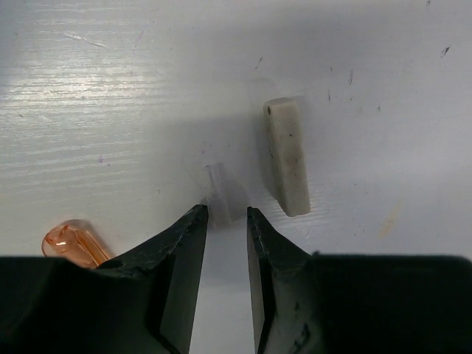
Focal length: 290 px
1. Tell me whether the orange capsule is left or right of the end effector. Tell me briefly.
Left, I think.
